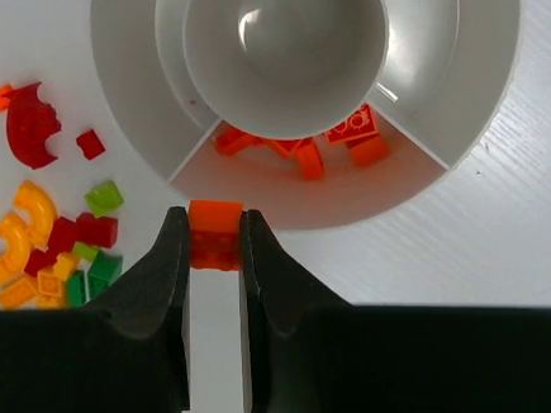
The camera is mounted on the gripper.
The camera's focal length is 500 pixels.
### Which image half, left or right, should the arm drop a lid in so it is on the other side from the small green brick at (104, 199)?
right

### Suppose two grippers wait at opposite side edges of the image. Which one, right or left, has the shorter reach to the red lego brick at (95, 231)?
left

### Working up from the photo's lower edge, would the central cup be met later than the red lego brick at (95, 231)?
yes

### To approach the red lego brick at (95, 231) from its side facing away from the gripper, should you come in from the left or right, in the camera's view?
left

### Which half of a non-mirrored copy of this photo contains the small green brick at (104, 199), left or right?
left

